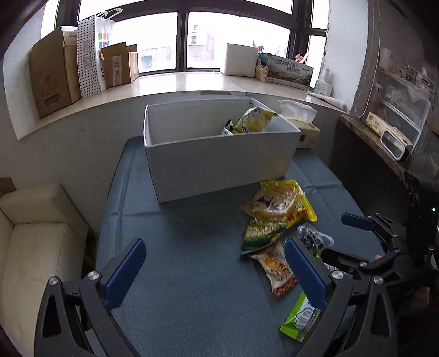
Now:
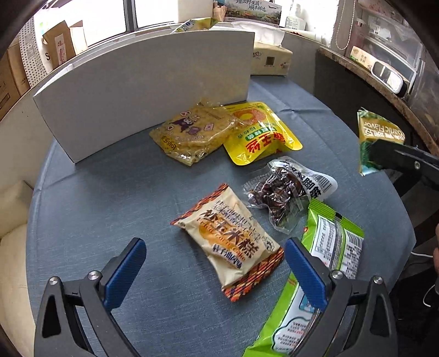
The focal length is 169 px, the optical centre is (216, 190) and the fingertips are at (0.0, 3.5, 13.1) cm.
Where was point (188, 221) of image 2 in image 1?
[259, 256]
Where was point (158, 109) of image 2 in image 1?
[233, 178]
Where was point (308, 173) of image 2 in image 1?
[318, 234]
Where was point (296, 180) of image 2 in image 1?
[311, 239]
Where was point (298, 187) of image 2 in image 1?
[312, 243]
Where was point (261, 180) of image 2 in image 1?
[293, 237]
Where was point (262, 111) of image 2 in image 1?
[296, 190]
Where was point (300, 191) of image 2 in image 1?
[312, 245]
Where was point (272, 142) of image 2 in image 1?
[300, 215]
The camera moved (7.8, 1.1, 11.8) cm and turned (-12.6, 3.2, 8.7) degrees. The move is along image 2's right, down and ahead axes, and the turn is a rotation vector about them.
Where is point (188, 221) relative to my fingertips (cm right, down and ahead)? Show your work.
Match in image 1: (259, 256)
Lens distortion: too large to triangulate
Estimated depth ~ 12.1 cm
Right of the camera = (x - centre x) * depth / focal length = (188 - 216) * 12.1 / 169 = -2.0 cm
Down from the camera = (y - centre y) * depth / focal length = (221 - 190) * 12.1 / 169 = 2.2 cm
Offset = (right, down, depth) - fingertips = (-2.0, 2.2, 12.1) - (0.0, 3.5, 13.1) = (-2.0, -1.3, -1.0) cm
If I closed now, would that point be between the fingertips? maybe
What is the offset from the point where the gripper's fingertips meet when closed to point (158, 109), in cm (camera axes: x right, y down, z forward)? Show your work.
Match in image 1: (233, 178)
Lens distortion: too large to triangulate
Estimated depth ~ 18.9 cm
Right of the camera ~ -7.4 cm
Down from the camera ~ -10.3 cm
Offset = (right, down, depth) - fingertips = (-7.4, -10.3, 18.9) - (0.0, 3.5, 13.1) = (-7.4, -13.8, 5.8) cm
If I closed now, would that point be between the fingertips? no
